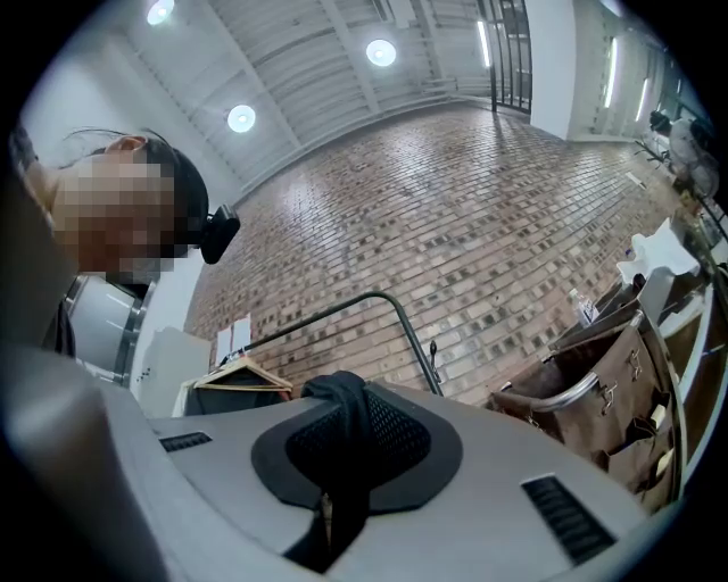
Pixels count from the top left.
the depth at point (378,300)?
35.4 inches

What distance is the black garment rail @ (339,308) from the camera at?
27.2 inches

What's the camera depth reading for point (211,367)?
41.5 inches

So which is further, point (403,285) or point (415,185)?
point (415,185)

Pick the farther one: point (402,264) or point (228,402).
point (402,264)

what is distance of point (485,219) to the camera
36.7 inches

